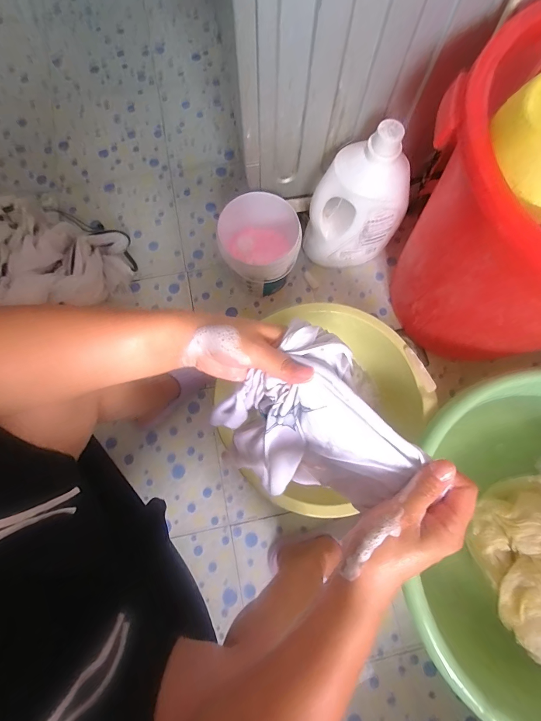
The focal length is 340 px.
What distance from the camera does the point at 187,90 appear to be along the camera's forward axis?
97.3cm

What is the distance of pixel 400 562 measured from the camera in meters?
0.246

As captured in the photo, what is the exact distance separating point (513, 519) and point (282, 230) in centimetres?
72.3

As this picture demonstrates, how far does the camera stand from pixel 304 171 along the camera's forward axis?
700 millimetres

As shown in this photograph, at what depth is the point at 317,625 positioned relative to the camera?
249 mm

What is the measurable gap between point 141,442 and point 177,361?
53.5cm

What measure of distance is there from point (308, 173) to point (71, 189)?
647 millimetres

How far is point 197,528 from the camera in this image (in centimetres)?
72.0

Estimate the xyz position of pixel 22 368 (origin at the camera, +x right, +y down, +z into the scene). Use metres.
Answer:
(-0.195, 0.006, 0.267)

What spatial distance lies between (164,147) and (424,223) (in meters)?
0.717

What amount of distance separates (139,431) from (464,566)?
792 millimetres

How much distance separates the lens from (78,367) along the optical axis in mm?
287

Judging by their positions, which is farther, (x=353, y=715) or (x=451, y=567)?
(x=451, y=567)

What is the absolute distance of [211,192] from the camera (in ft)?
2.947

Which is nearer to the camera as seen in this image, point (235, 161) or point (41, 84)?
point (235, 161)

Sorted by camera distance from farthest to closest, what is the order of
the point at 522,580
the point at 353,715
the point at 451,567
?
1. the point at 451,567
2. the point at 353,715
3. the point at 522,580

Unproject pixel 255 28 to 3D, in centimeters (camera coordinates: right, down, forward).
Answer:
(-2.0, -44.1, 45.1)

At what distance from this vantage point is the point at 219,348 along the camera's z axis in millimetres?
281

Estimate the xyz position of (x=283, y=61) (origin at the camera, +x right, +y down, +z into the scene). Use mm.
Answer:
(19, -432, 490)

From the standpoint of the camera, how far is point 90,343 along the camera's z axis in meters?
0.285

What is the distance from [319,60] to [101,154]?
70.4 cm

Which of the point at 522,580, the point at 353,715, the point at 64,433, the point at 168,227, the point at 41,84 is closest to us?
the point at 64,433
